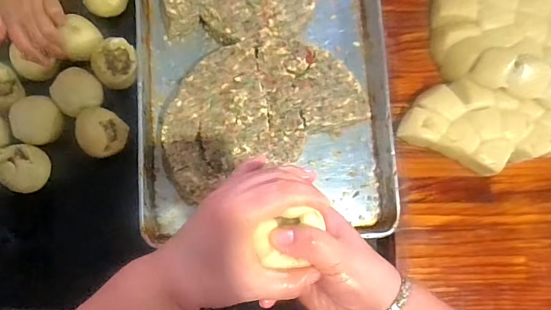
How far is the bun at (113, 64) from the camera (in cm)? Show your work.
Edge pixels: (114, 37), (114, 90)
Physical span: about 8.6 cm
Span in pixels = 90 - 37 = 53 px
Focal length: about 390 px
Depth = focal length * physical span / span in pixels = 390 * 8.6 / 53 = 63.3 cm
